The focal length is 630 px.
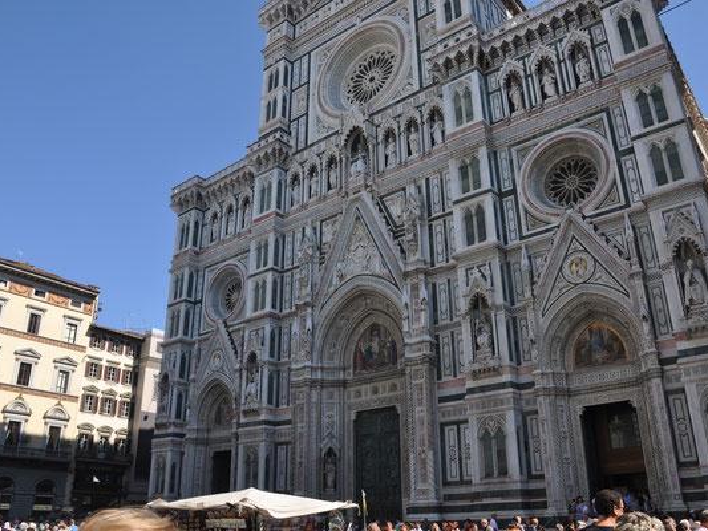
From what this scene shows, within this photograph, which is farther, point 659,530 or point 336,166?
point 336,166

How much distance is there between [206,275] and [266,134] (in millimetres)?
7906

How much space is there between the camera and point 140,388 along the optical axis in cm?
4252

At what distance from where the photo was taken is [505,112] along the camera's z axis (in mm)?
23608

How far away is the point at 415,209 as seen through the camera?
24.3 meters

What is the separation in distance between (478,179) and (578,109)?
4126 mm

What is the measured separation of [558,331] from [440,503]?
6.65 meters

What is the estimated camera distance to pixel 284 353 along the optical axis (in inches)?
1077

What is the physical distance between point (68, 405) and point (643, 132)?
110 ft

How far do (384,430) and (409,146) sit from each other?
1153 cm

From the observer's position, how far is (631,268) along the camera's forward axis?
18.6m

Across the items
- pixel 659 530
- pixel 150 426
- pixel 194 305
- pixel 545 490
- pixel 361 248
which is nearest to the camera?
pixel 659 530

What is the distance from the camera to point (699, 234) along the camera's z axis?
17500 mm

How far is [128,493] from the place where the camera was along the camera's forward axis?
131 feet

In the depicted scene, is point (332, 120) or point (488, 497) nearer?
point (488, 497)

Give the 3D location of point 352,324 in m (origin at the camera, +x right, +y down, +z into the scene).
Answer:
(-0.05, 2.43, 25.92)

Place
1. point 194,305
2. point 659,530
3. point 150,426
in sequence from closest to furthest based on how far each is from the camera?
point 659,530 < point 194,305 < point 150,426

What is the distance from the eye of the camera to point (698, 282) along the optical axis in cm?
1721

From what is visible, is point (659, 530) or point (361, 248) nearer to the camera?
point (659, 530)

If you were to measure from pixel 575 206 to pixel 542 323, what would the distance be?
4.07 metres

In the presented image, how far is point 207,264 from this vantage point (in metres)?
33.2

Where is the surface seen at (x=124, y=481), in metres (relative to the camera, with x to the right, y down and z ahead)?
(-14.40, 13.53, 39.92)

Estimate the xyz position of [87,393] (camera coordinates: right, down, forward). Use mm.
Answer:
(-16342, 7849, 39069)
